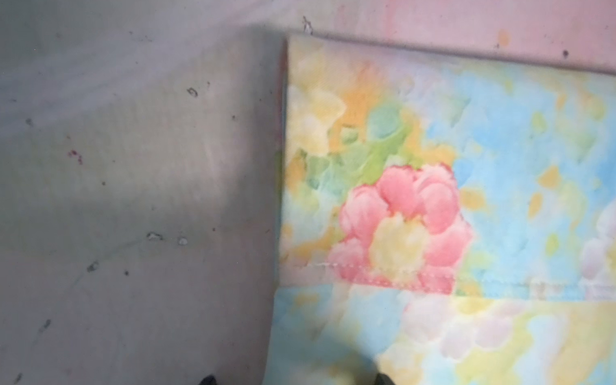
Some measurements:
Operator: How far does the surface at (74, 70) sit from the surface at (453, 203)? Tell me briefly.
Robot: They're about 5.0 inches apart.
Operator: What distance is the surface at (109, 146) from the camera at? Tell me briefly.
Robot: Roughly 3.5 inches.
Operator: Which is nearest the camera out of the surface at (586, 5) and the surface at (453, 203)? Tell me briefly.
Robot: The surface at (453, 203) is nearer the lens.
